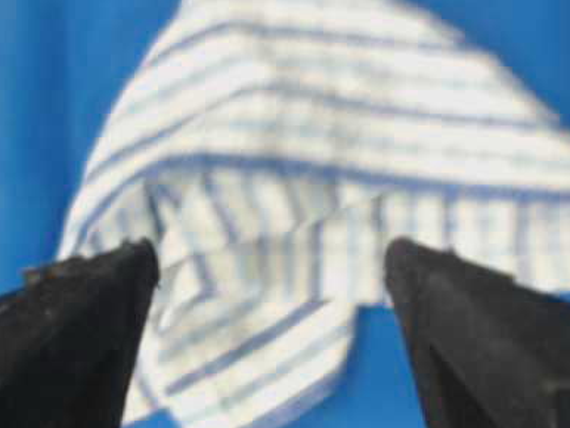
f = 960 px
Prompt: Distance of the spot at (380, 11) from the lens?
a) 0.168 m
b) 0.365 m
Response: b)

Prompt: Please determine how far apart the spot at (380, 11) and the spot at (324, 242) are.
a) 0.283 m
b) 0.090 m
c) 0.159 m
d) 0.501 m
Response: b)

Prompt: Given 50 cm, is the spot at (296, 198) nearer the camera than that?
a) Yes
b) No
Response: a)

